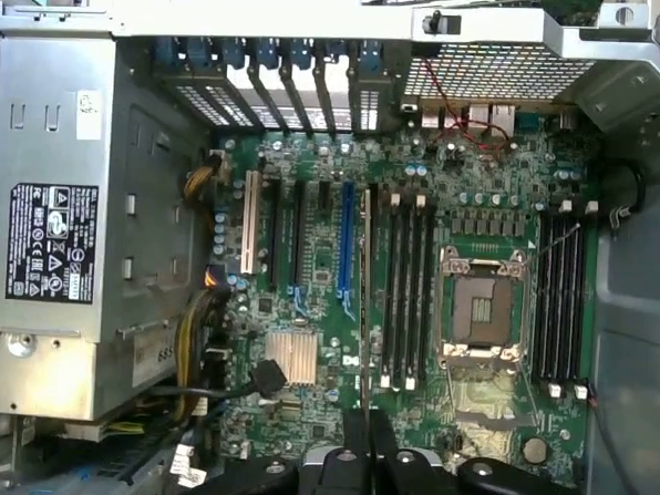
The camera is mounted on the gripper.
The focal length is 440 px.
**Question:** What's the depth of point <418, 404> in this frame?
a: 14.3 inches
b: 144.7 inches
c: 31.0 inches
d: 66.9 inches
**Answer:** a: 14.3 inches

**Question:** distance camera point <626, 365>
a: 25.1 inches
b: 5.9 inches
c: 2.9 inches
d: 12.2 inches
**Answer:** d: 12.2 inches

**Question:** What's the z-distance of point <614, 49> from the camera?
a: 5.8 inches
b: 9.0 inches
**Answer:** b: 9.0 inches

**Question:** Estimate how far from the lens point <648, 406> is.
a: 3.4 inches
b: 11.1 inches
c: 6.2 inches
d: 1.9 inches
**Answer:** b: 11.1 inches

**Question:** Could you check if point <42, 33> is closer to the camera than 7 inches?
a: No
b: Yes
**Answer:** a: No

